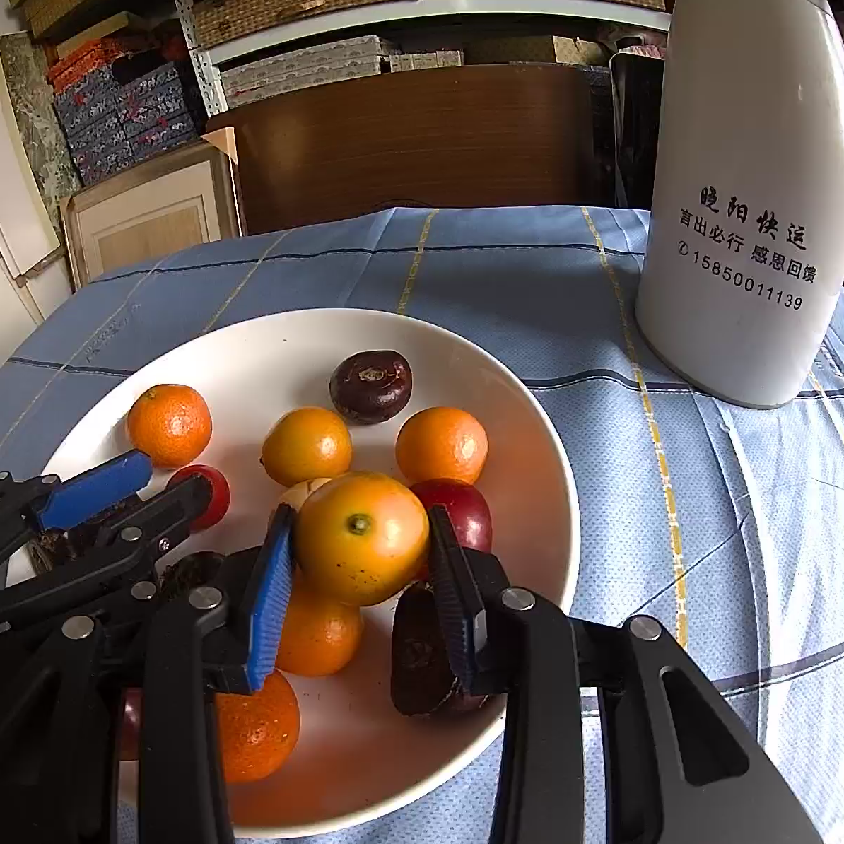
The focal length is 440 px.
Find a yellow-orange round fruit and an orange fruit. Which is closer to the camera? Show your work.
Yellow-orange round fruit: pixel (361, 529), depth ≈ 9.8 cm
Orange fruit: pixel (440, 443), depth ≈ 16.1 cm
Comparison: 9.8 < 16.1
Closer: yellow-orange round fruit
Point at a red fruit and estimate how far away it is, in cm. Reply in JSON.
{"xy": [220, 491], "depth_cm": 18.2}
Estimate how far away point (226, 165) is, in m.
0.880
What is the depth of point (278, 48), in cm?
75.8
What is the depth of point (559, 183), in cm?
79.8
